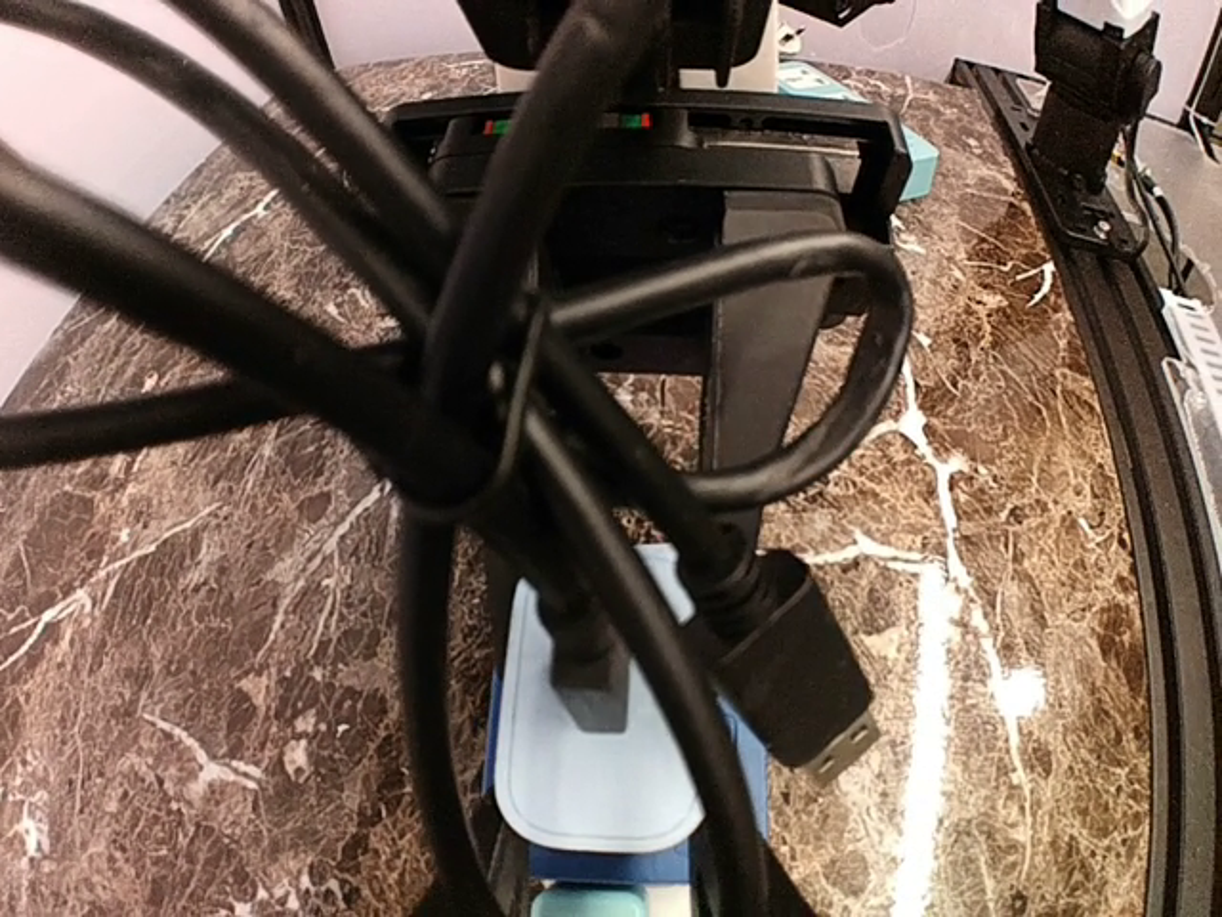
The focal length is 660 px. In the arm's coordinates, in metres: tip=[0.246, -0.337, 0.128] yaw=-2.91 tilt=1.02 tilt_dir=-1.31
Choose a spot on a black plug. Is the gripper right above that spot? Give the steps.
Black plug: at (791, 673)
Going straight down, the gripper lands at: (610, 808)
Offset right in the image ≈ 0.022 m
Offset up in the image ≈ 0.010 m
Image right, in the arm's axes = (cos(yaw), sin(yaw)) = (cos(-2.91), sin(-2.91)) = (-0.973, -0.230)
Image up, in the arm's axes = (-sin(yaw), cos(yaw)) = (0.230, -0.973)
Move = offset right × image right + offset up × image up = 0.022 × (-0.973, -0.230) + 0.010 × (0.230, -0.973) = (-0.019, -0.015) m
Target = tip + move = (0.246, -0.337) + (-0.019, -0.015) = (0.227, -0.352) m
Length of the move = √((-0.019)² + (-0.015)²) = 0.024 m
Lined up (within 0.02 m)? 0.024 ≥ 0.02, so no
